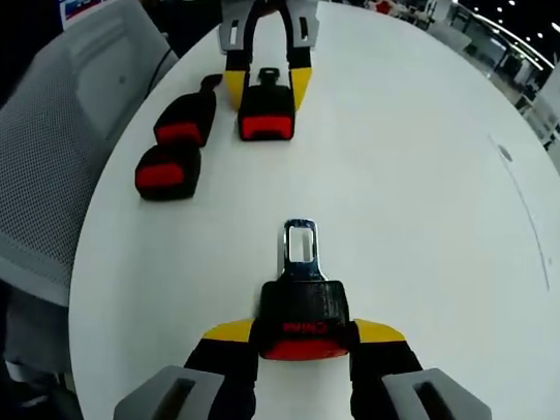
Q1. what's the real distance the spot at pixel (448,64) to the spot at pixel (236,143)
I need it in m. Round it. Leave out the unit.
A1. 0.85

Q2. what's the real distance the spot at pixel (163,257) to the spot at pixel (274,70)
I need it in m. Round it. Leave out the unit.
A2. 0.28

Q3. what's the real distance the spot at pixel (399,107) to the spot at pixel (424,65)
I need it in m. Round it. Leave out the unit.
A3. 0.35

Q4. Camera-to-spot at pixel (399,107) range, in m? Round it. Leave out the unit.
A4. 0.26

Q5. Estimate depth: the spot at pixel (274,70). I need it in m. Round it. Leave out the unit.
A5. 0.28

